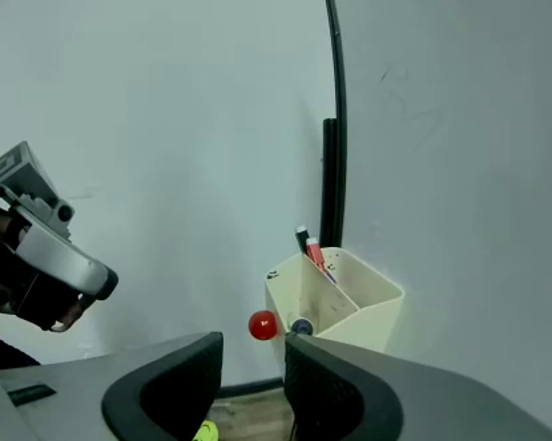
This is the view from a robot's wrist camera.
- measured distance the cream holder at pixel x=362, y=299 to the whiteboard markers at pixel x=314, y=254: 7.3 cm
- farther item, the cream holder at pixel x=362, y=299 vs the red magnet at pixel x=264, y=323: The cream holder
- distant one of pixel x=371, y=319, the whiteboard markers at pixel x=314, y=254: The whiteboard markers at pixel x=314, y=254
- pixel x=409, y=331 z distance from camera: 14.1 cm
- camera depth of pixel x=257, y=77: 58.5 cm
